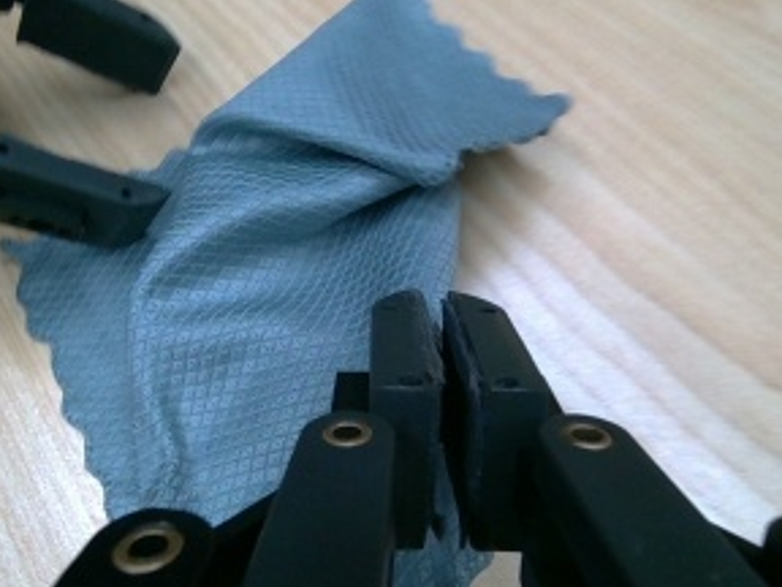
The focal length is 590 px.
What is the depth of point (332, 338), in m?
0.129
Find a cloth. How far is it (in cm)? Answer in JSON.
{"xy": [205, 324], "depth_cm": 12.8}
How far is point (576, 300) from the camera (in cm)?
15.4
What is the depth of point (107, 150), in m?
0.180
